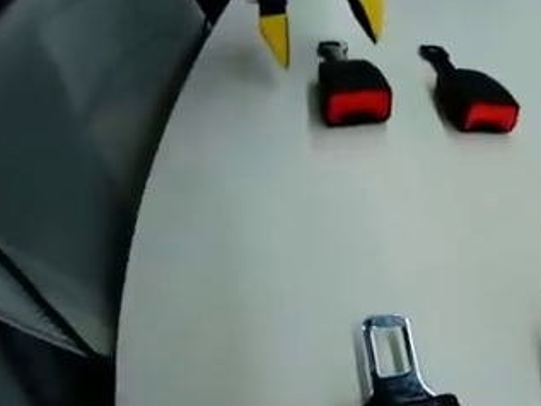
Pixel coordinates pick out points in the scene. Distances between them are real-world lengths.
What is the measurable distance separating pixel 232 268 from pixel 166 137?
14.2 centimetres

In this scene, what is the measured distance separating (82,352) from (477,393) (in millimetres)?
208

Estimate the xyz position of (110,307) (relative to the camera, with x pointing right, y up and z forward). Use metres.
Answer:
(-0.103, -0.056, 0.203)

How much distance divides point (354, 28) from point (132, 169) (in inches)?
11.23

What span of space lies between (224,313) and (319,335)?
50 millimetres

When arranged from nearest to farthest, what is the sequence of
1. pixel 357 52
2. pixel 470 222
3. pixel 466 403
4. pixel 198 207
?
pixel 466 403
pixel 470 222
pixel 198 207
pixel 357 52

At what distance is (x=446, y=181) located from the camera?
213mm

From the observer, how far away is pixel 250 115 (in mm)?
282

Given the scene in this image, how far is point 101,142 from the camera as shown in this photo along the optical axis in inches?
9.78

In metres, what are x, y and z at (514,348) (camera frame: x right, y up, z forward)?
(0.118, -0.069, 0.137)

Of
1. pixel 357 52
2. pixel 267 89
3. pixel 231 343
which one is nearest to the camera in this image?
pixel 231 343

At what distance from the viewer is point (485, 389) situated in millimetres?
127

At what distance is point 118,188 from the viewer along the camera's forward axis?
0.258 metres

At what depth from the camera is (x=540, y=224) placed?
182 millimetres

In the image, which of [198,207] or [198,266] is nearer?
[198,266]

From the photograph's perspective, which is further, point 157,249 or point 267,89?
point 267,89

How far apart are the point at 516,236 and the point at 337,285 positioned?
115 mm

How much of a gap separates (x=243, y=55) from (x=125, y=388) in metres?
0.316

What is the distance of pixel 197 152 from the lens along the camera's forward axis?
0.857ft

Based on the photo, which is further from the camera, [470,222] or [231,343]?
[470,222]

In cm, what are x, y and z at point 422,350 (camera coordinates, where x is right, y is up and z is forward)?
(6.9, -6.8, 14.7)

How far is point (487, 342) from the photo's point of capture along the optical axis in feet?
0.466

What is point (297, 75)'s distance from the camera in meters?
0.316
